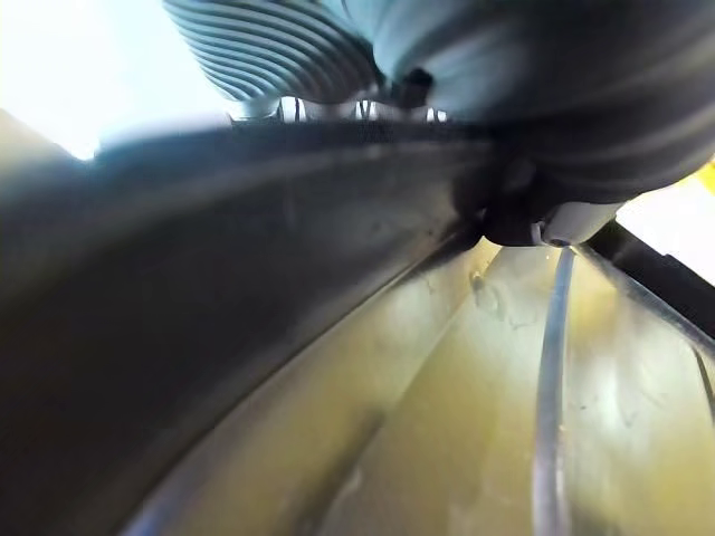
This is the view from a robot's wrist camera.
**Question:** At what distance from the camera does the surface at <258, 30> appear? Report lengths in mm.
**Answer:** 79

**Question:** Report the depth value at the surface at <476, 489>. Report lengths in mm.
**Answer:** 96

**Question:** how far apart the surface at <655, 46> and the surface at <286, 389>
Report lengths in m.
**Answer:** 0.085

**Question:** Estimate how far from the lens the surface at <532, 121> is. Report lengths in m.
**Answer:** 0.066

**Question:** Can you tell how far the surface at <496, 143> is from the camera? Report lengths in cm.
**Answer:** 8.8

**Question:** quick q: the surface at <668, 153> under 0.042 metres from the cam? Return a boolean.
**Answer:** false

